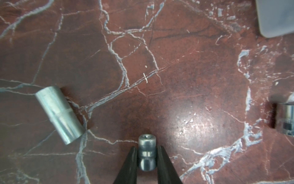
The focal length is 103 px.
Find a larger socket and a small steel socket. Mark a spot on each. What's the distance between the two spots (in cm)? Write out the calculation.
Larger socket: pixel (59, 114), depth: about 8.7 cm
Small steel socket: pixel (146, 153), depth: about 8.6 cm
Offset in the image plane: about 7.9 cm
Depth offset = 8.7 - 8.6 = 0.1 cm
Total distance = sqrt(offset in the image plane^2 + depth offset^2) = sqrt(7.9^2 + 0.1^2) = 7.9 cm
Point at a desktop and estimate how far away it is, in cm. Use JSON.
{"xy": [175, 63], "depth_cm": 9.9}
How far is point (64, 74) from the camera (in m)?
0.099
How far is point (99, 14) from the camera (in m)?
0.096
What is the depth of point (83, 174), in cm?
10.4
